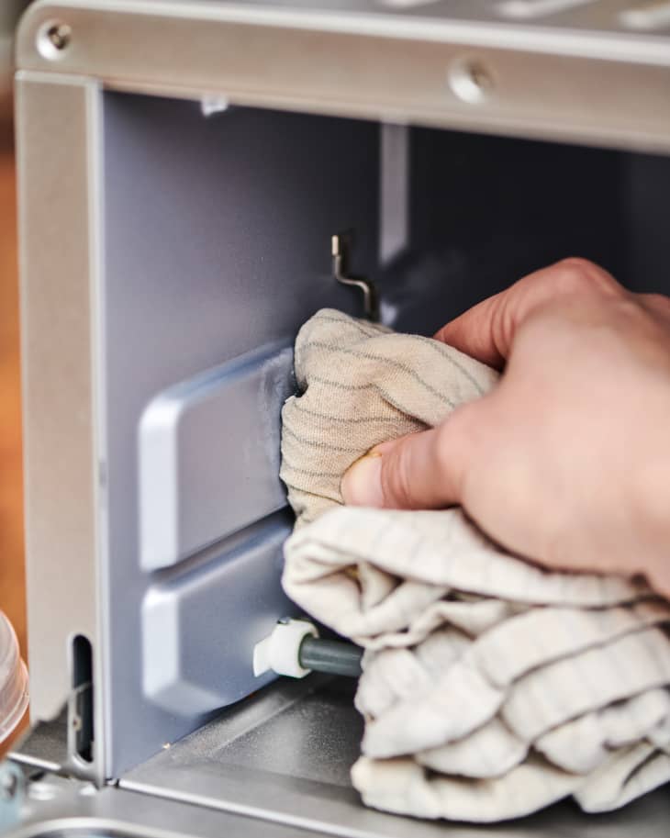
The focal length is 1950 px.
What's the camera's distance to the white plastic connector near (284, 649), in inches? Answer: 23.4
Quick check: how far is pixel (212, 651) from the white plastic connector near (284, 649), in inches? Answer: 1.4
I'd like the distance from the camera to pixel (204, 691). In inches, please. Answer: 22.2
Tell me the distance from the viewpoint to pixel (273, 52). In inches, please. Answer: 18.4
